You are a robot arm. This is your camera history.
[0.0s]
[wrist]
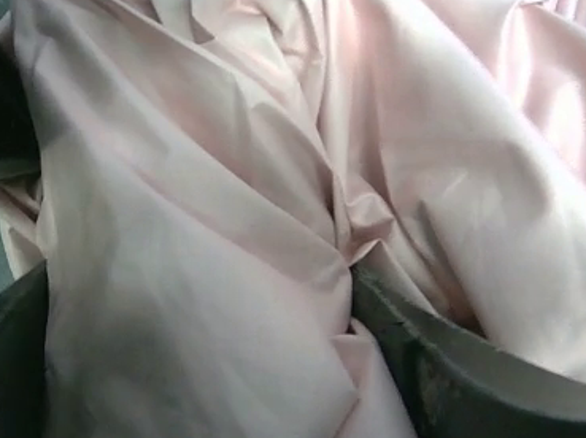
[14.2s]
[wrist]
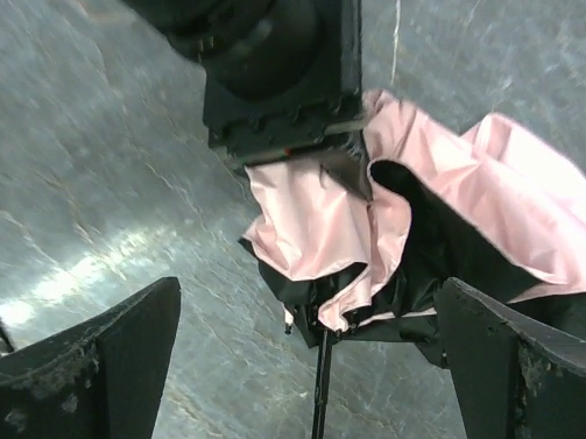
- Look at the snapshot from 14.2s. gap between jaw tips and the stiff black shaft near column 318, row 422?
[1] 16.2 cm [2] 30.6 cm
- [1] 16.2 cm
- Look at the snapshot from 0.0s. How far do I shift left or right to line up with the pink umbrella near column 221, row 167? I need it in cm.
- right 0.5 cm
